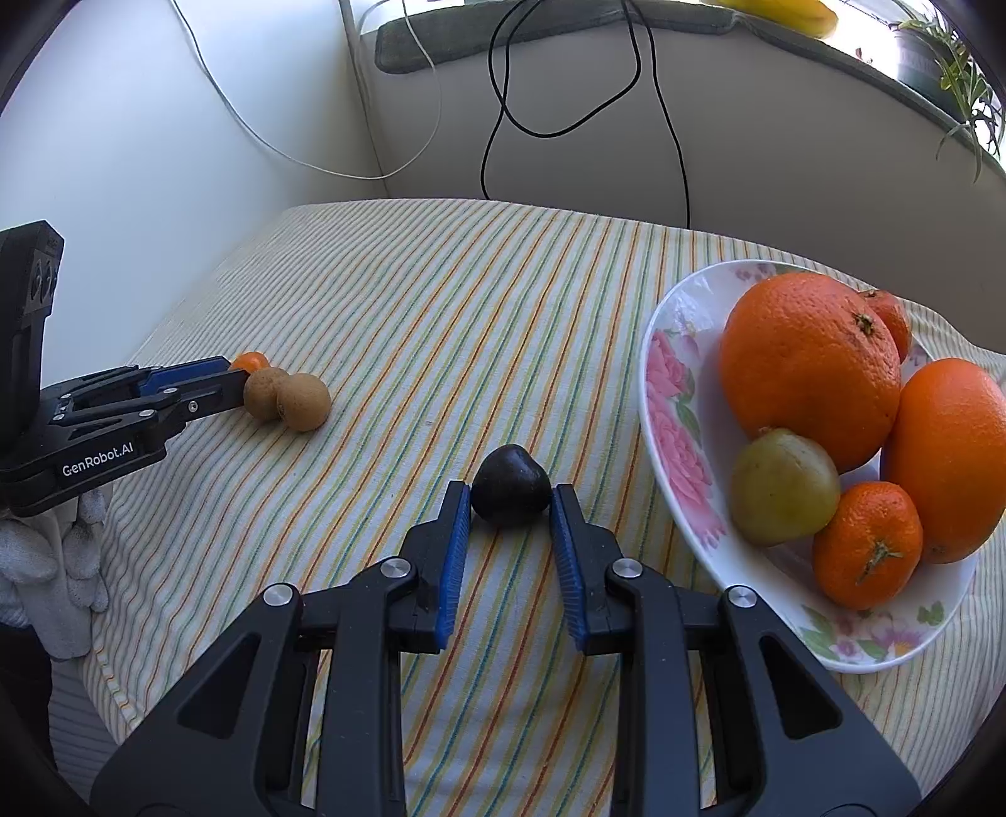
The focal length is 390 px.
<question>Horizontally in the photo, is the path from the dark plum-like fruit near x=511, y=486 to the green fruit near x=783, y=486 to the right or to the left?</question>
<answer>Right.</answer>
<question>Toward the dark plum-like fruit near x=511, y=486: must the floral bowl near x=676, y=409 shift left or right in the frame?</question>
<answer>Left.</answer>
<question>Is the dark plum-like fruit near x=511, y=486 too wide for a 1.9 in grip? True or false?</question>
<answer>False.</answer>
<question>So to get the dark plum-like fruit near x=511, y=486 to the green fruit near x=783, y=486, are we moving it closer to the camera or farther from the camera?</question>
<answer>Closer.</answer>
